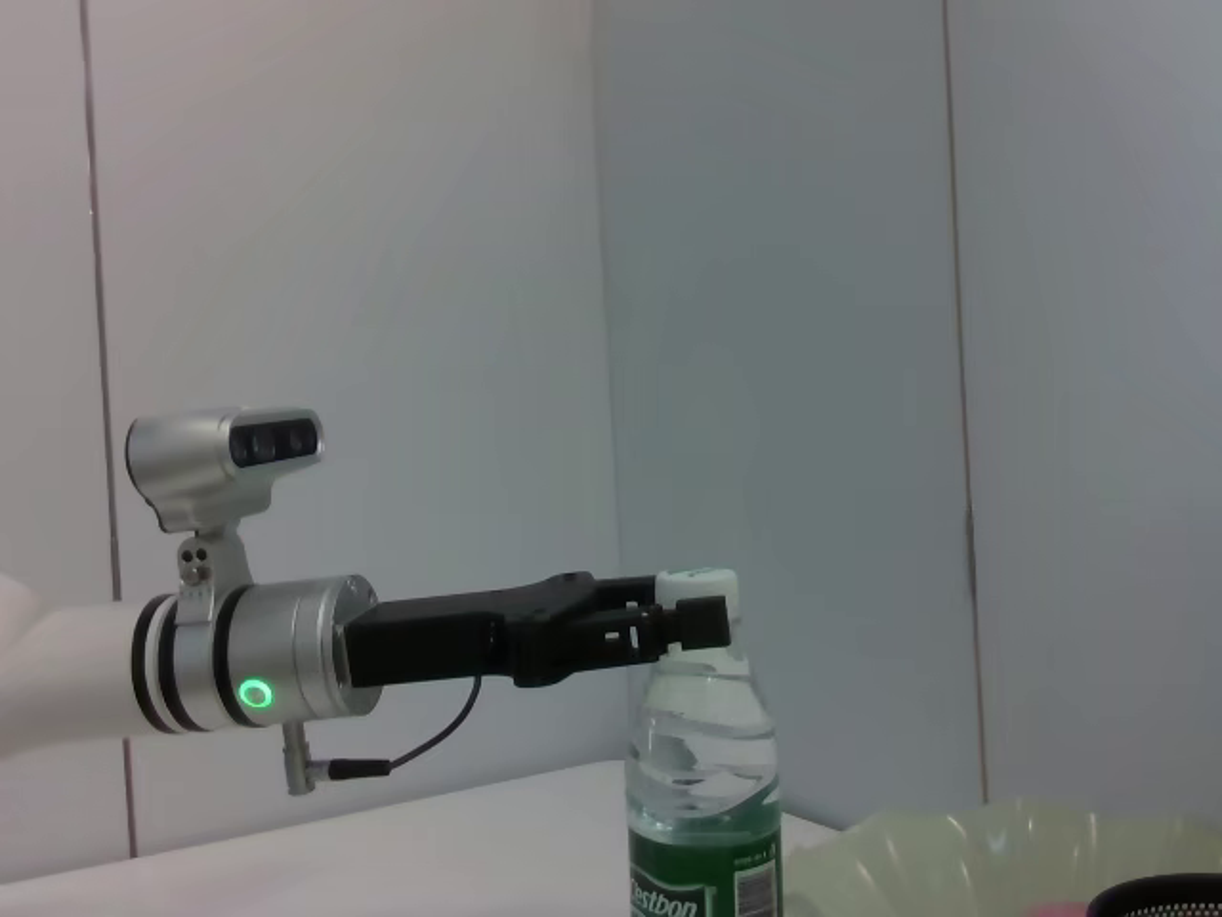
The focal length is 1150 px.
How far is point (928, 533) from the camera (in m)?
0.671
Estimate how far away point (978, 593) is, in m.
0.642
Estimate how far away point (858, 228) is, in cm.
70.8
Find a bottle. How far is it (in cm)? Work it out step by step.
Position in the image: (705, 805)
Opposite edges: (632, 743), (774, 743)
Size in pixels = 774 - 632 = 142 px
Real size ≈ 5.3 cm
Distance from the camera = focal length · real size / size in pixels = 1150 · 5.3 / 142 = 42.9 cm
